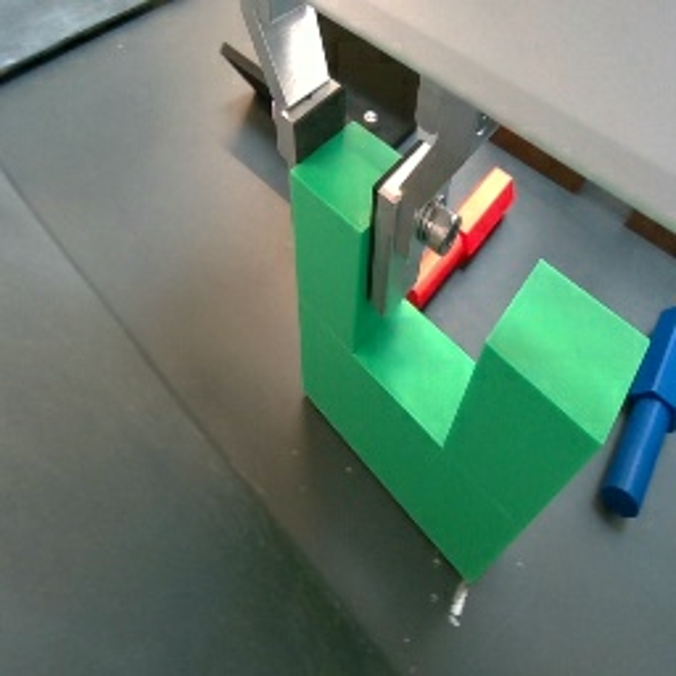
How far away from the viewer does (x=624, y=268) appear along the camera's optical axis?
0.839ft

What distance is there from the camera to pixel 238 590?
13.9 centimetres

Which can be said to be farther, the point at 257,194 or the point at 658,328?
the point at 257,194

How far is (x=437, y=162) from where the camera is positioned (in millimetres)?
103

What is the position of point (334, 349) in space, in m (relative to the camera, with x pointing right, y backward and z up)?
(0.001, -0.163, -0.004)

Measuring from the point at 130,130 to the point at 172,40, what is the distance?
0.10m

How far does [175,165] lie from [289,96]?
0.20 metres

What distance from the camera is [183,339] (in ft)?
0.74

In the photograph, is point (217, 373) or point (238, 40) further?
point (238, 40)

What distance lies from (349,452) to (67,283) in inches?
6.37

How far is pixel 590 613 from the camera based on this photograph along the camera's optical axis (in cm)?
16.9

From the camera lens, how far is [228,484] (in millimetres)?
173

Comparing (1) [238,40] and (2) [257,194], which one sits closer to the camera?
(2) [257,194]

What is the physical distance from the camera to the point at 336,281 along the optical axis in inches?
5.43

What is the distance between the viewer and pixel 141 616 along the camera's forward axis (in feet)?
0.38

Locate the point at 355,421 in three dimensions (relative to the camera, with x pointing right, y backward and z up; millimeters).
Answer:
(11, -179, -27)

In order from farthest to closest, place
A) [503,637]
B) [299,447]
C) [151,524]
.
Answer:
1. [299,447]
2. [503,637]
3. [151,524]

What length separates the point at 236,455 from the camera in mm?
196

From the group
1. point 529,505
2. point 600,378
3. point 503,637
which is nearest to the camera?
point 600,378

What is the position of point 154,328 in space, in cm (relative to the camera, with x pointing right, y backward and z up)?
(-9.7, -22.7, 0.4)

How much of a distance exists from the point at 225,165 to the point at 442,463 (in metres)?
0.22

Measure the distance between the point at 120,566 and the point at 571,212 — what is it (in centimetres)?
29.8

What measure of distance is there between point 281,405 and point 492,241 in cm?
15.7
